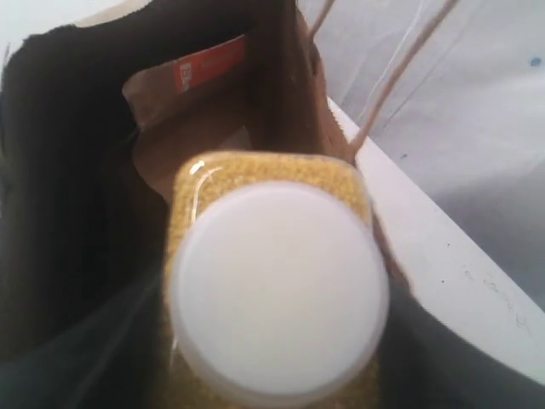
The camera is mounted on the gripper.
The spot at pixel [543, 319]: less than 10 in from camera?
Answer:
no
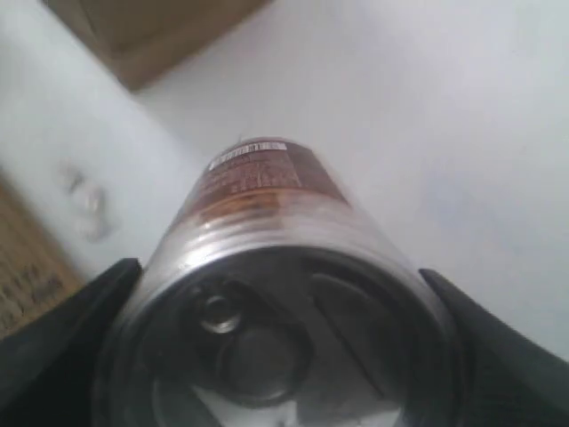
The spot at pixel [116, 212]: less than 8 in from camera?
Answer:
no
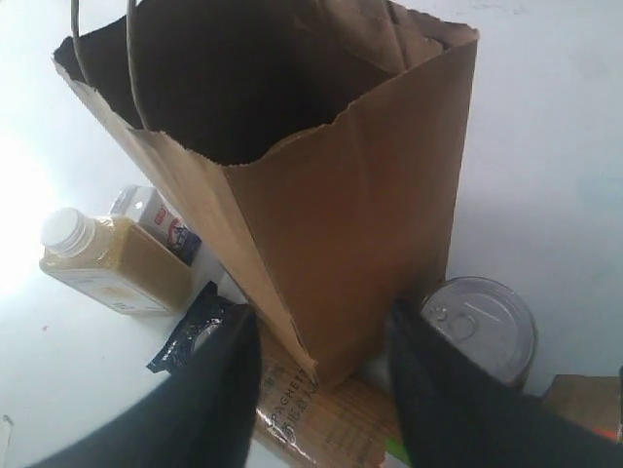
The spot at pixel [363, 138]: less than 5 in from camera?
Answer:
no
